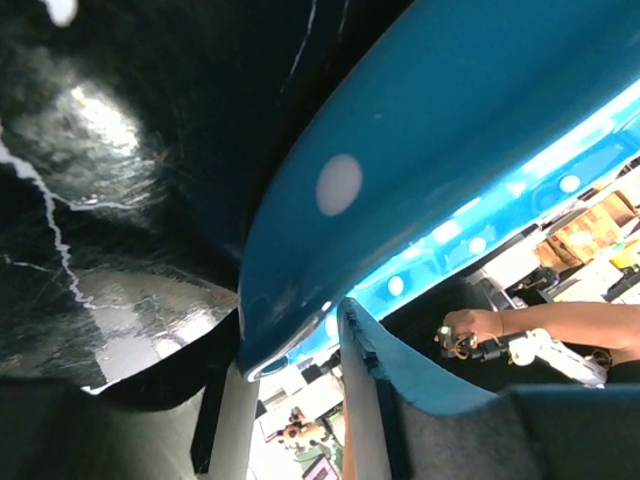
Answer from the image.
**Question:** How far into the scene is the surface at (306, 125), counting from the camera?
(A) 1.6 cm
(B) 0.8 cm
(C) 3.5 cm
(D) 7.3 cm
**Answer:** (D)

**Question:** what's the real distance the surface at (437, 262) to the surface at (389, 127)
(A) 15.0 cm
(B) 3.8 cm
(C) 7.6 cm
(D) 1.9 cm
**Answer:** (A)

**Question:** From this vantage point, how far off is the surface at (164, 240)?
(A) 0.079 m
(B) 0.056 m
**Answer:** (A)

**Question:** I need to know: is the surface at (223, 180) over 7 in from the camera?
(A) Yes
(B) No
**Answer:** (B)

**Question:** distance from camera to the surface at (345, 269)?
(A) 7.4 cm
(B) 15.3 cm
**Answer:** (A)

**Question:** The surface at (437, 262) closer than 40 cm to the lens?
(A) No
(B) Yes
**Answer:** (B)

